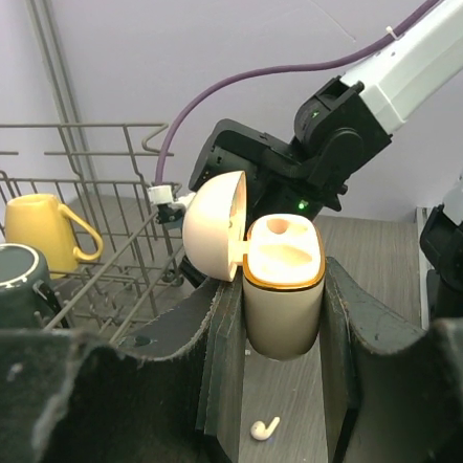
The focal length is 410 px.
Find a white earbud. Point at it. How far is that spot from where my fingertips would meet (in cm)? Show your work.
Where the fingertips would meet: pixel (282, 264), depth ≈ 14.9 cm
White earbud: pixel (260, 432), depth ≈ 38.5 cm
Forward = object depth − fingertip depth = 38.5 − 14.9 = 23.6 cm
Right of the fingertips ≈ -2.7 cm
Down from the fingertips ≈ 18.8 cm
Straight-line distance = √(forward² + right² + down²) = √(23.6² + (-2.7)² + 18.8²) = 30.3 cm
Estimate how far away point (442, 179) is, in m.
0.762
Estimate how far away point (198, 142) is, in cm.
82.5
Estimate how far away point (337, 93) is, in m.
0.354
